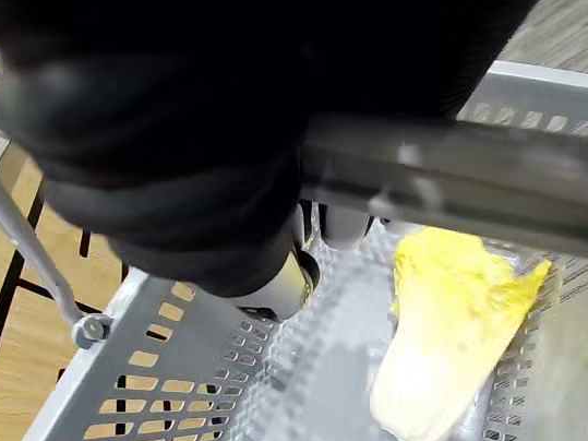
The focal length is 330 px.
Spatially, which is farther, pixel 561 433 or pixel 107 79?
pixel 561 433

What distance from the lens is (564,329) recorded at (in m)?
0.20

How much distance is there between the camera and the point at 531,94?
7.36 inches

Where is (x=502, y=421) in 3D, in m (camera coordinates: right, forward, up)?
(0.146, 0.220, -0.141)

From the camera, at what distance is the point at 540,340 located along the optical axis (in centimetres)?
21.8

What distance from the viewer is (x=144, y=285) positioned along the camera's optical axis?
0.623 feet

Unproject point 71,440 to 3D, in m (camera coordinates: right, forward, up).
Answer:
(-0.119, 0.165, -0.117)

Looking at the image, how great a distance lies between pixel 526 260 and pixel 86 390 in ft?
1.05

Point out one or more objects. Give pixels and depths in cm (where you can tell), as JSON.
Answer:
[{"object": "grey basket", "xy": [138, 407], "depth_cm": 21.0}, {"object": "cabbage", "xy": [442, 322]}]

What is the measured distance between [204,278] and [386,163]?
45 mm

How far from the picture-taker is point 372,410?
10.13 inches

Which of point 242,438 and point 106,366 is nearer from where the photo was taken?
point 106,366

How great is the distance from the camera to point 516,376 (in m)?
0.23

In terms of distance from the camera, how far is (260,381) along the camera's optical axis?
0.32 m

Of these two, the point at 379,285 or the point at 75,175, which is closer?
the point at 75,175

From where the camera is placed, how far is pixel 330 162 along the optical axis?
66 mm

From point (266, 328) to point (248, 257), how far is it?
269mm

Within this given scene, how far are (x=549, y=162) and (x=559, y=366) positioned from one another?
0.20m
